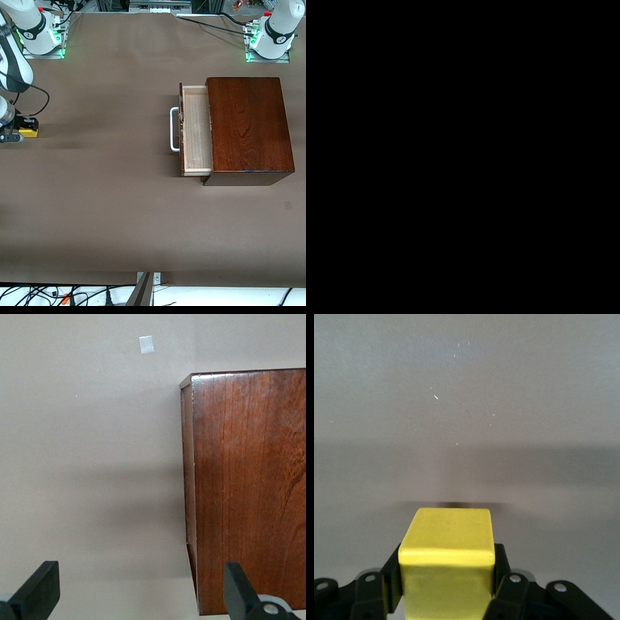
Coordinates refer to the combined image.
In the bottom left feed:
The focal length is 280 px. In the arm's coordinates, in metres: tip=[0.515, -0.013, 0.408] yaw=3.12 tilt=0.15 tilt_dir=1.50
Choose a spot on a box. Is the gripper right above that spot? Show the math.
Box: at (288, 482)
Where the gripper would land: (156, 445)
Gap right in the image ~ 0.177 m
Gap up in the image ~ -0.016 m
Image right, in the arm's axes = (cos(yaw), sin(yaw)) = (cos(3.12), sin(3.12)) = (-1.000, 0.022)
Image up, in the arm's axes = (-sin(yaw), cos(yaw)) = (-0.022, -1.000)
Move = gap right * image right + gap up * image up = 0.177 * (-1.000, 0.022) + (-0.016) * (-0.022, -1.000) = (-0.177, 0.020) m
New position = tip + move = (0.515, -0.013) + (-0.177, 0.020) = (0.338, 0.007) m
Distance to move = sqrt((-0.177)**2 + 0.020**2) = 0.178 m
Lined up (within 0.02 m)? 0.178 >= 0.02, so no
